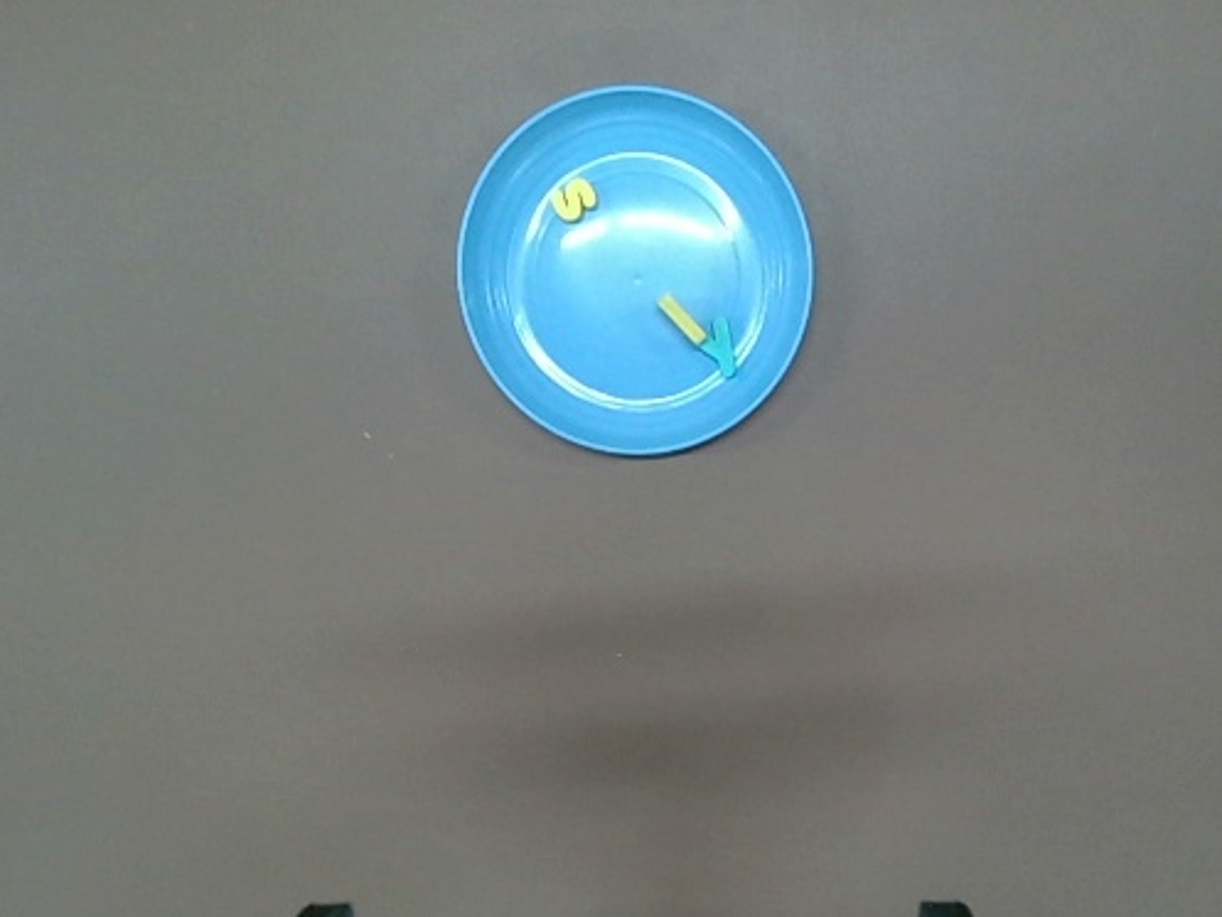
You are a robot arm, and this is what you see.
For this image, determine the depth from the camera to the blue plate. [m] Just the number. 0.543
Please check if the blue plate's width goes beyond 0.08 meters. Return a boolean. true
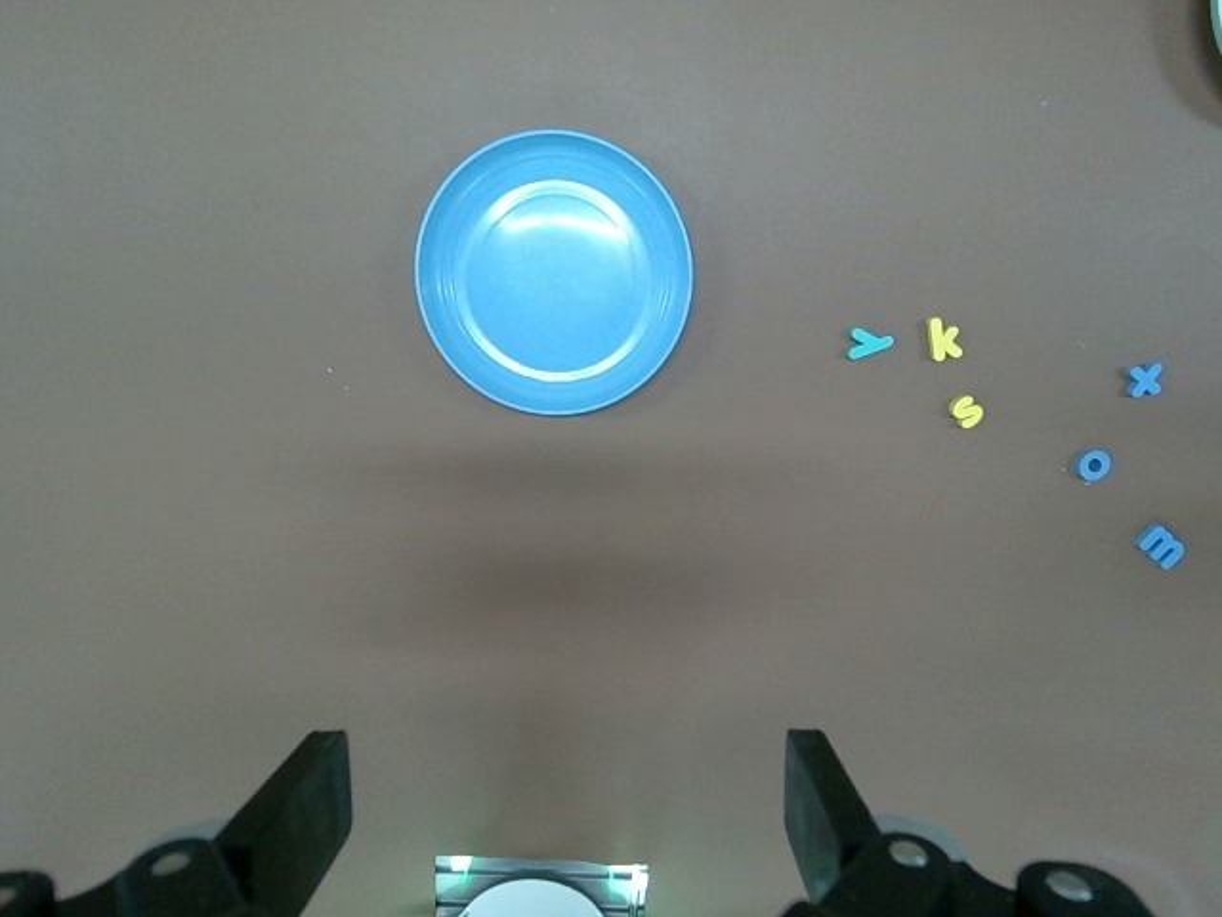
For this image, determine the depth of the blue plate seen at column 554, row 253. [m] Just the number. 0.540
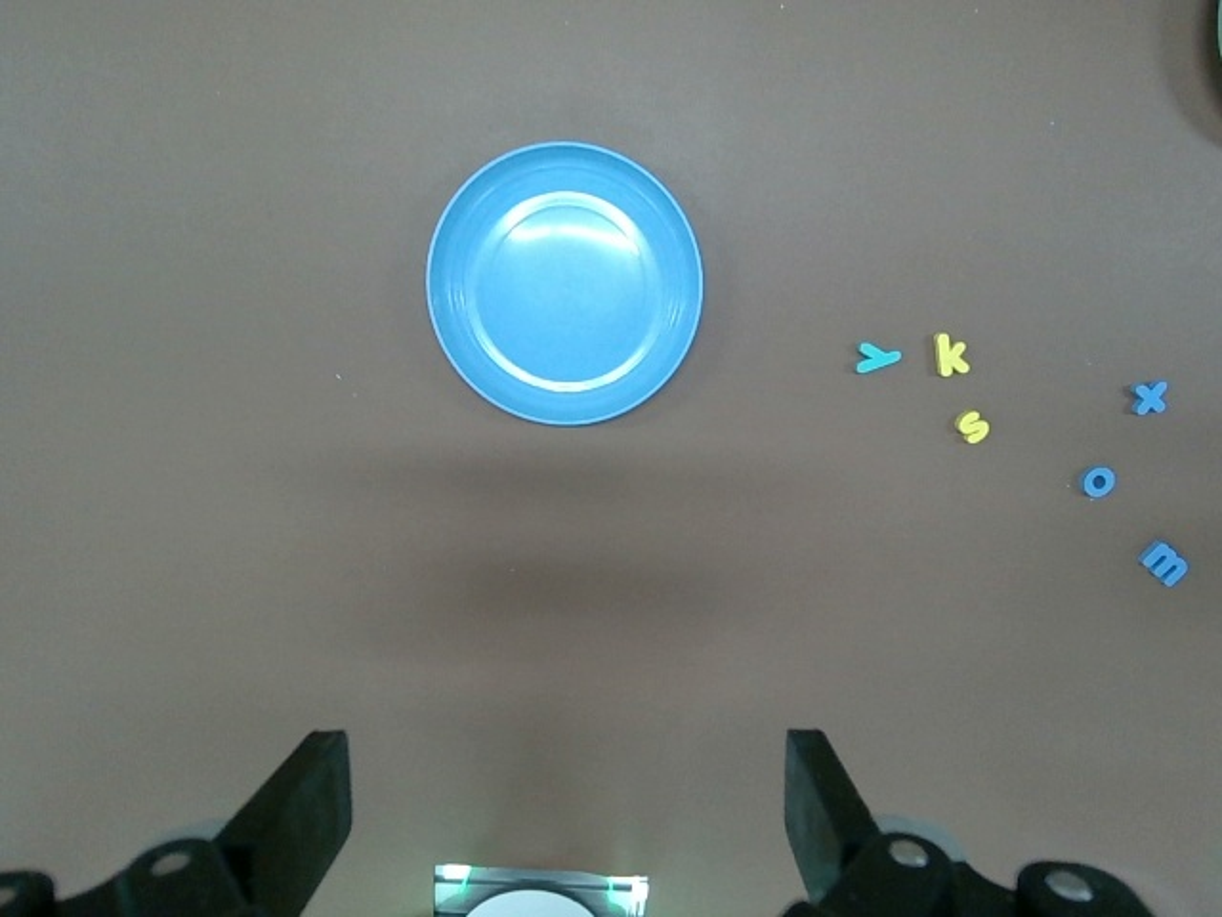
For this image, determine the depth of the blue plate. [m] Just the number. 0.545
